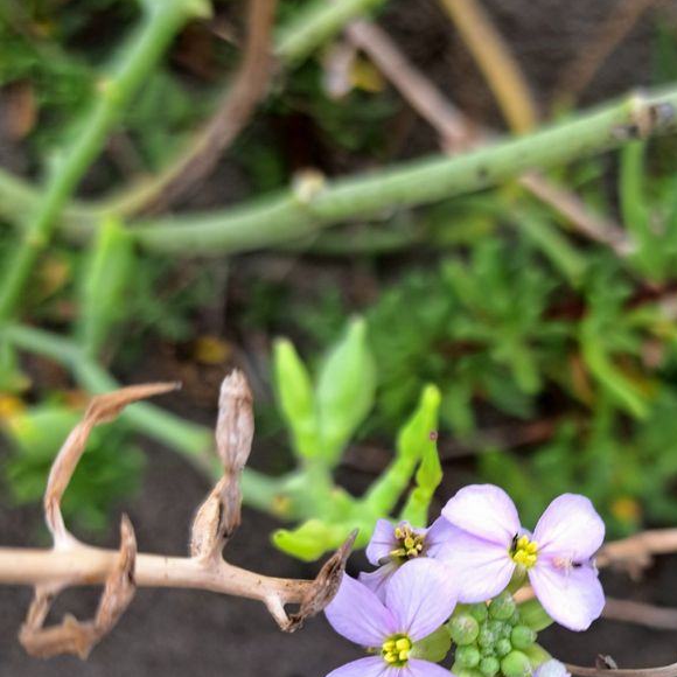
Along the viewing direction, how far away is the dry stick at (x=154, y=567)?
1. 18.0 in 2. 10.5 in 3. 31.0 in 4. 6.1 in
4. 6.1 in
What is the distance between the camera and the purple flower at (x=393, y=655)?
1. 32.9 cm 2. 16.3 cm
2. 16.3 cm
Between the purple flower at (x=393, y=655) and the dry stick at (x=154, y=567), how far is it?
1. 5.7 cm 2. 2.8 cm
2. 2.8 cm
